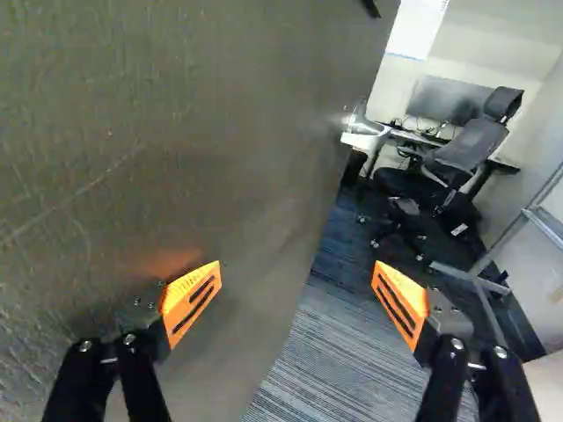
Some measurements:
distance from camera to the surface at x=496, y=139 - 1.30 m.
the surface at x=529, y=258 camera depth - 1.40 m.
camera depth of the surface at x=350, y=308 - 1.23 m.
